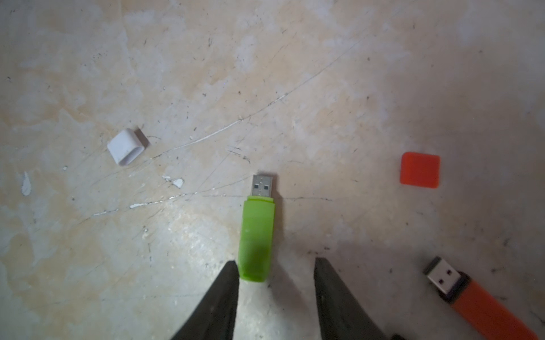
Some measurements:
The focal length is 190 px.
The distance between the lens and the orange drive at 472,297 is 0.09 m.
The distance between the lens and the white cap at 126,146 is 0.13 m.
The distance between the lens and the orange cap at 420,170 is 0.11 m.
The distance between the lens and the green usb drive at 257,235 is 0.11 m.
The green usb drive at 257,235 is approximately 0.02 m in width.
